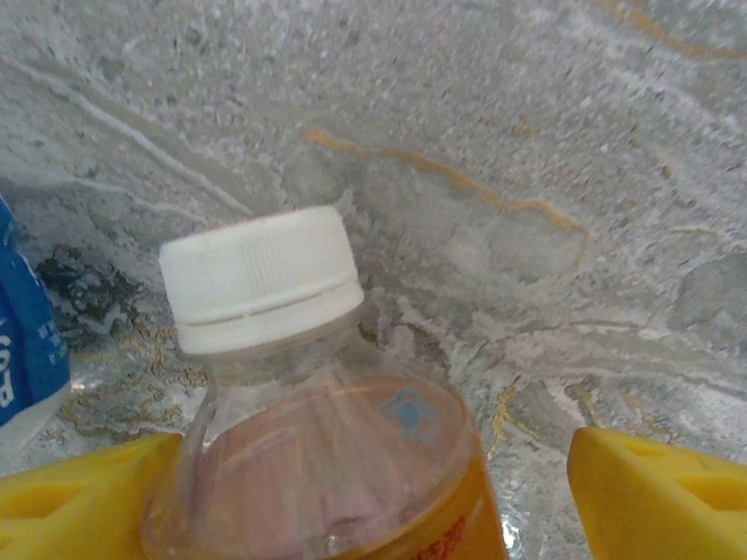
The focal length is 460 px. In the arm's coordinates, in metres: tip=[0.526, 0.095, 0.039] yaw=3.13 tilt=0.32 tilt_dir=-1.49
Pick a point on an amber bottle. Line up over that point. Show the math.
Amber bottle: pixel (332, 461)
Where the gripper would land: (381, 416)
Offset right in the image ≈ -0.006 m
Offset up in the image ≈ 0.014 m, ignoring height (the point only appears below the landing spot because of the viewpoint)
Image right, in the arm's axes = (cos(yaw), sin(yaw)) = (cos(3.13), sin(3.13)) = (-1.000, 0.012)
Image up, in the arm's axes = (-sin(yaw), cos(yaw)) = (-0.012, -1.000)
Move = offset right × image right + offset up × image up = -0.006 × (-1.000, 0.012) + 0.014 × (-0.012, -1.000) = (0.006, -0.014) m
New position = tip + move = (0.526, 0.095) + (0.006, -0.014) = (0.532, 0.081) m
Distance to move = √(0.006² + (-0.014)²) = 0.015 m
Lined up to begin with (within 0.02 m)? 0.015 < 0.02, so yes
